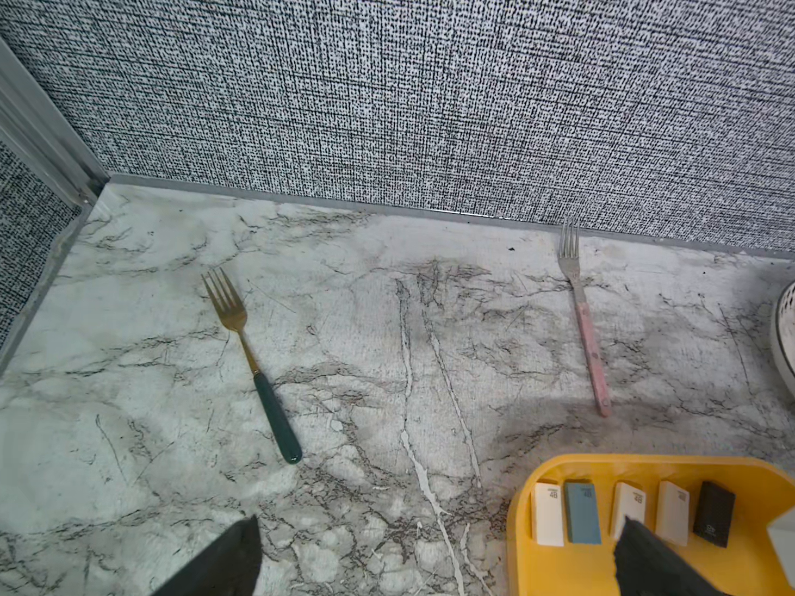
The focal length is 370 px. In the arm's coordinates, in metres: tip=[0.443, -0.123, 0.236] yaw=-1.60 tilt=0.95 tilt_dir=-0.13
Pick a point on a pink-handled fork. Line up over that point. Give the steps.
Pink-handled fork: pixel (594, 360)
Going straight down, the gripper lands at: (393, 532)
Error right in the image ≈ 0.194 m
Error up in the image ≈ 0.143 m
Image right, in the arm's axes = (cos(yaw), sin(yaw)) = (cos(-1.60), sin(-1.60)) = (-0.029, -1.000)
Image up, in the arm's axes = (-sin(yaw), cos(yaw)) = (1.000, -0.029)
Move = error right × image right + error up × image up = 0.194 × (-0.029, -1.000) + 0.143 × (1.000, -0.029) = (0.137, -0.198) m
Goal = tip + move = (0.443, -0.123) + (0.137, -0.198) = (0.580, -0.321) m
Length of the move = √(0.137² + (-0.198)²) = 0.241 m
Lined up before the move (within 0.02 m)? 0.241 ≥ 0.02, so no
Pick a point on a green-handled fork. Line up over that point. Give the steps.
Green-handled fork: pixel (280, 416)
Going straight down, the gripper lands at: (393, 532)
Error right in the image ≈ -0.100 m
Error up in the image ≈ 0.083 m
Image right, in the arm's axes = (cos(yaw), sin(yaw)) = (cos(-1.60), sin(-1.60)) = (-0.029, -1.000)
Image up, in the arm's axes = (-sin(yaw), cos(yaw)) = (1.000, -0.029)
Move = error right × image right + error up × image up = -0.100 × (-0.029, -1.000) + 0.083 × (1.000, -0.029) = (0.086, 0.098) m
Goal = tip + move = (0.443, -0.123) + (0.086, 0.098) = (0.529, -0.025) m
Length of the move = √(0.086² + 0.098²) = 0.130 m
Lined up before the move (within 0.02 m)? 0.130 ≥ 0.02, so no
